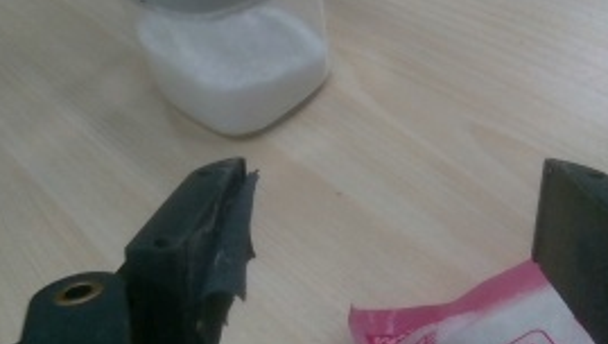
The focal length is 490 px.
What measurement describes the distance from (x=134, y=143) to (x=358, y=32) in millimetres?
130

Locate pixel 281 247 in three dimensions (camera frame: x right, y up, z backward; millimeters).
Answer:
(-8, -29, -190)

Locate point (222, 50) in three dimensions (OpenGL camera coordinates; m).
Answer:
(-0.031, 0.047, -0.192)

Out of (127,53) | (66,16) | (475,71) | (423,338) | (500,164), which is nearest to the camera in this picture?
(423,338)

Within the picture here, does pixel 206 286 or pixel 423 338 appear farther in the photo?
pixel 423 338

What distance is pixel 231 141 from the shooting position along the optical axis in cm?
22.7

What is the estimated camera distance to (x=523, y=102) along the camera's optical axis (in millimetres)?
224

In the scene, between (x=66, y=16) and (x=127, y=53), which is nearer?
(x=127, y=53)

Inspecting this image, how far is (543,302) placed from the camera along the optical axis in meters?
0.13

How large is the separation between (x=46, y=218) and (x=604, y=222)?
0.670 feet

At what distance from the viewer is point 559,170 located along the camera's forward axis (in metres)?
0.09

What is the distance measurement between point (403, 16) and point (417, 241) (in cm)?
14.6

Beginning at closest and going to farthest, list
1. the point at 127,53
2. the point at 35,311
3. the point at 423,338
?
the point at 35,311
the point at 423,338
the point at 127,53

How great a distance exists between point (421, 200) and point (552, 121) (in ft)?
0.25

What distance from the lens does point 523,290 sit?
135 mm

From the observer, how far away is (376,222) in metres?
0.19

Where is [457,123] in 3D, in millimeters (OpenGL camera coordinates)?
(71, 22, -220)

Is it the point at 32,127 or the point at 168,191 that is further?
the point at 32,127

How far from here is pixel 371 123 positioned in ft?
0.74

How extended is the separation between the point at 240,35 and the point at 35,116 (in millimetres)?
126

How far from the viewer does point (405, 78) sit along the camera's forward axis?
0.24m

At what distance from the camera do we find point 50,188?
8.65 inches
